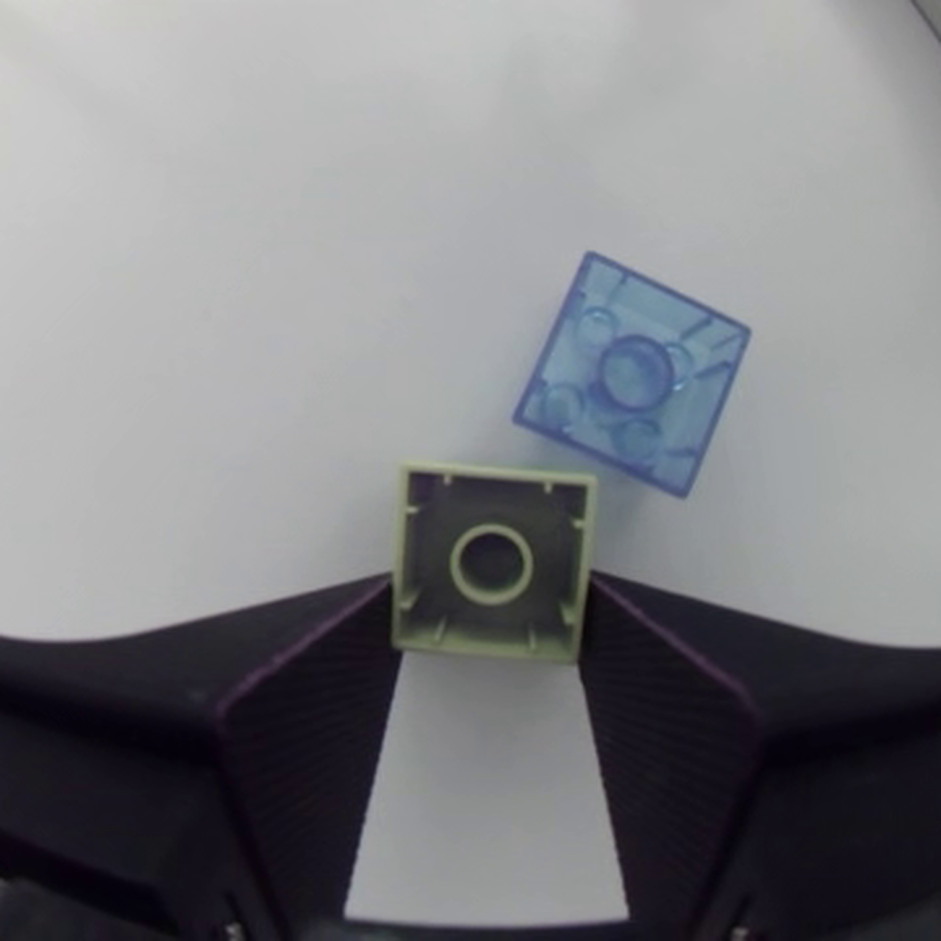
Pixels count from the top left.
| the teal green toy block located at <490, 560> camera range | 9.2 cm |
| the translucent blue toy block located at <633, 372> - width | 3.1 cm |
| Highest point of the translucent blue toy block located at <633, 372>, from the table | 2.2 cm |
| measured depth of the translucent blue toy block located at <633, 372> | 9.5 cm |
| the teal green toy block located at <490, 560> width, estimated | 2.9 cm |
